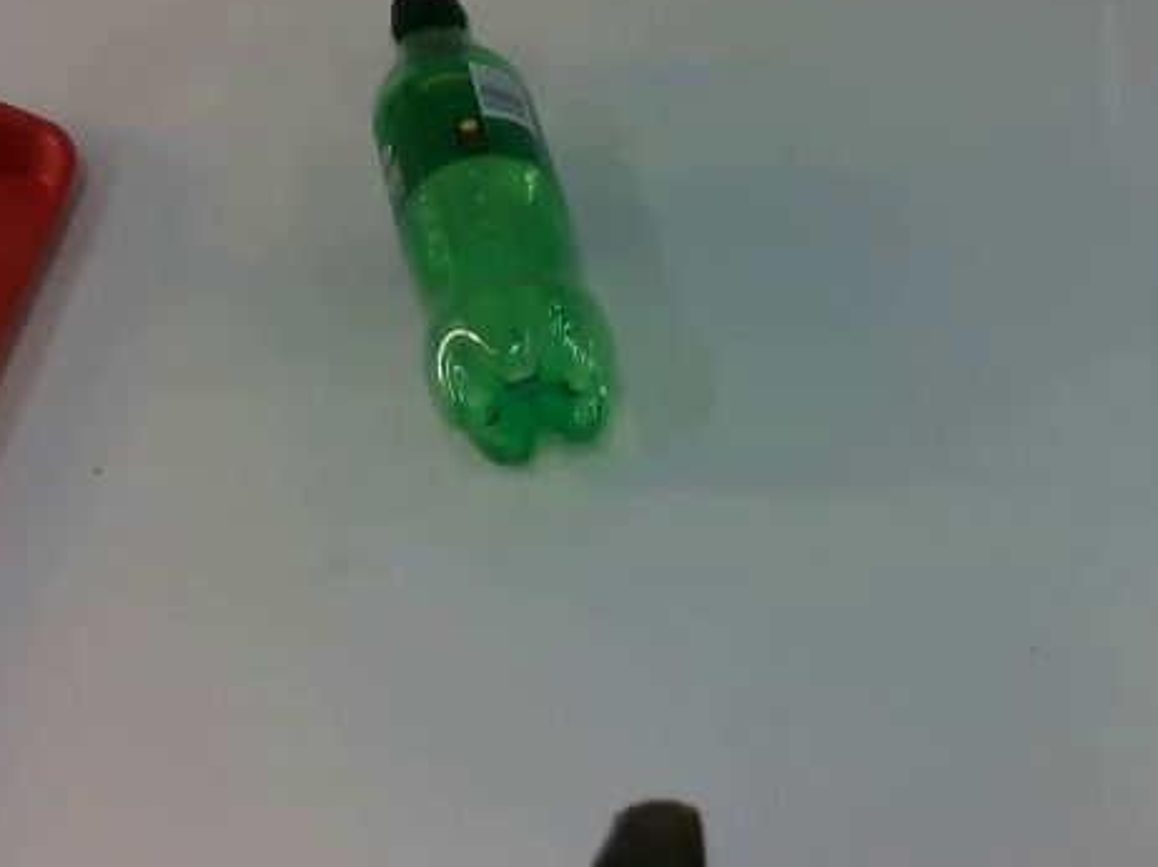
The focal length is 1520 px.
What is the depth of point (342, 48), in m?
0.677
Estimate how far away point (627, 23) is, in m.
0.680
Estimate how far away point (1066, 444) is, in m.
0.513
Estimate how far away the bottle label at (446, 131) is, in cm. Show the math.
Real size ≈ 5.6 cm
Edges: (379, 154), (529, 104)
Apparent size = √((529 − 379)² + (154 − 104)²) = 158 px
Depth = focal length × real size / apparent size = 1520 × 5.6 / 158 = 53.9 cm
